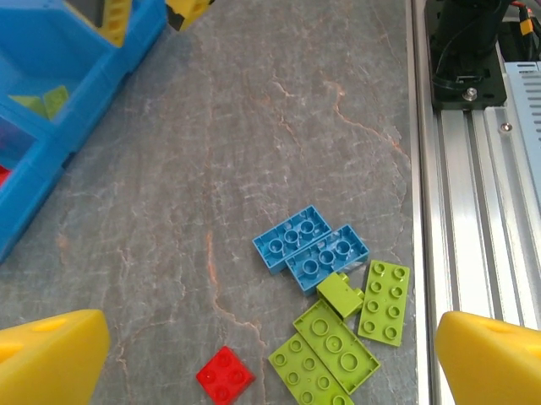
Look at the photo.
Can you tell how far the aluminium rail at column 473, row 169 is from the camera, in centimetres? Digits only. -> 31.8
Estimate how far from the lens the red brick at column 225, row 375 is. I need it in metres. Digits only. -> 0.249
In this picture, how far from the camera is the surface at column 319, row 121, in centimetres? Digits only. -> 38.2
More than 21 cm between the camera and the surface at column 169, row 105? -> Yes
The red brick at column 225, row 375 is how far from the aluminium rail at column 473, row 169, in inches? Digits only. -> 11.5
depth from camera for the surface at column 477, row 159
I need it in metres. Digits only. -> 0.323
